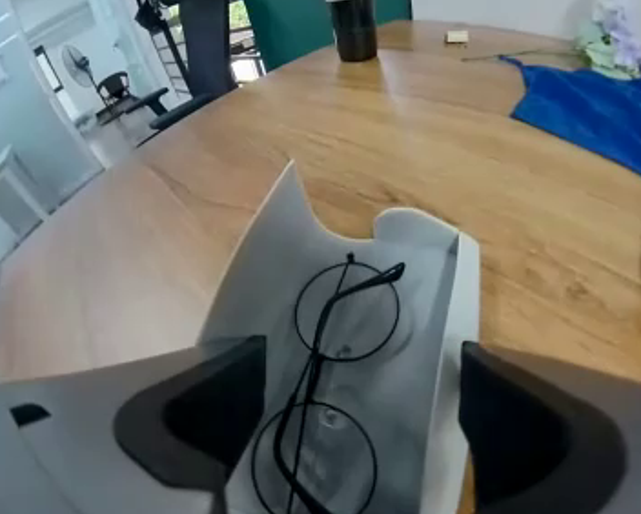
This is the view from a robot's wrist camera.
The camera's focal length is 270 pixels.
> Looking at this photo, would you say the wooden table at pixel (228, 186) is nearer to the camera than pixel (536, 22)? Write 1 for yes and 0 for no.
1
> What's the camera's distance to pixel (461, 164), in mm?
The camera is 187 mm from pixel (461, 164).
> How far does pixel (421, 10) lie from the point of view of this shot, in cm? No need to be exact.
It's about 50 cm away.
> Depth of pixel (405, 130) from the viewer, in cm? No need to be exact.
Maybe 23 cm.
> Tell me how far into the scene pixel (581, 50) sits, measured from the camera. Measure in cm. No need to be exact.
I'd estimate 22 cm.
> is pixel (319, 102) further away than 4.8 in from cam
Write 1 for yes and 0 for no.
1
